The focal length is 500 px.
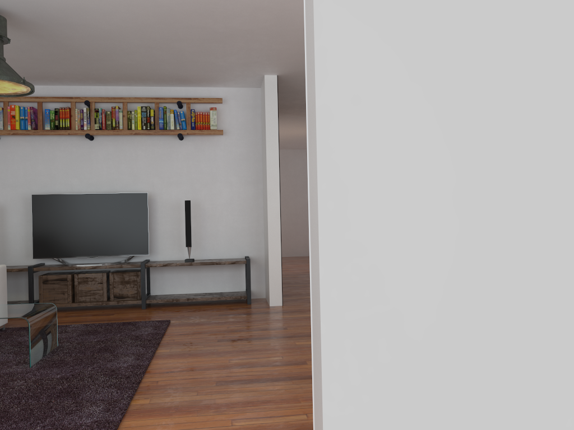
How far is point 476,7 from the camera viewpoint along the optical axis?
0.98 m

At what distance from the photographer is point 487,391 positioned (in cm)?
98

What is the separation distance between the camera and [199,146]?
19.1ft

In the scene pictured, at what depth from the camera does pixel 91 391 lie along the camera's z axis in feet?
9.20

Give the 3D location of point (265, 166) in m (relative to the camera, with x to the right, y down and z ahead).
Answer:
(-0.24, -0.54, 5.52)

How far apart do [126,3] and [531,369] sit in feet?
11.5

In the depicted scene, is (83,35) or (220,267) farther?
(220,267)

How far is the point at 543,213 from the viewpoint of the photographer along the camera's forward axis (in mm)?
997

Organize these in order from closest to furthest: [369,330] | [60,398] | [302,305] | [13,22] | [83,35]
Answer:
[369,330] → [60,398] → [13,22] → [83,35] → [302,305]

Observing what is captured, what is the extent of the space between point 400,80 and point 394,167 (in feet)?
0.55

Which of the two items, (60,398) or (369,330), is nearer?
(369,330)

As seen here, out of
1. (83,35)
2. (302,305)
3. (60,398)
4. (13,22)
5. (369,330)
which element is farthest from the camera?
(302,305)

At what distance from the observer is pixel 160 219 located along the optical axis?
5.76 metres

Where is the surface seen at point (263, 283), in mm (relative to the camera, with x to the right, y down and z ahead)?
(-283, 810, 5915)

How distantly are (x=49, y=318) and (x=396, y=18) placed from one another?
3.51 metres

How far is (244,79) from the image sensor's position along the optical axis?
5545 mm

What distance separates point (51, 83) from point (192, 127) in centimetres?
162

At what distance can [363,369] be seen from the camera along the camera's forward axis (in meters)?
0.95

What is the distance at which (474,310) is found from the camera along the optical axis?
98cm

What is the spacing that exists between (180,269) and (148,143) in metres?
1.52

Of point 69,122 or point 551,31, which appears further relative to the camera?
point 69,122

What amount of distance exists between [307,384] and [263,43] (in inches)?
116

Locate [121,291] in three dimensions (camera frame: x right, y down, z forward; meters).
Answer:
(-1.81, 0.84, 5.43)
